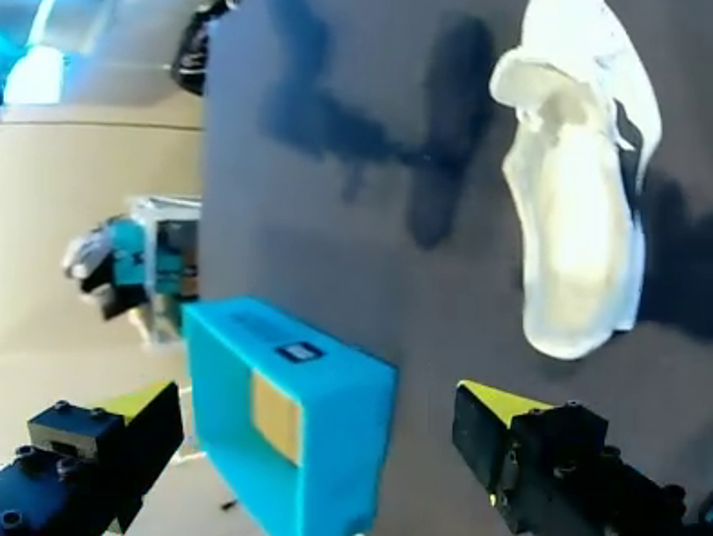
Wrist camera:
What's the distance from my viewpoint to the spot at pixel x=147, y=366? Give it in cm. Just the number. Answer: 232.9
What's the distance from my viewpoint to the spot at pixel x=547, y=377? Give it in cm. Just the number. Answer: 31.8
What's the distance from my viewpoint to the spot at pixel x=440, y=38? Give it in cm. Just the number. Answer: 36.1
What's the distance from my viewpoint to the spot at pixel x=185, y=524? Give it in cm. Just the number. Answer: 154.6
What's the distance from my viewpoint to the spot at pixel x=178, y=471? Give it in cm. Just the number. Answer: 190.9
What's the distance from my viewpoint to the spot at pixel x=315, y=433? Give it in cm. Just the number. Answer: 38.0
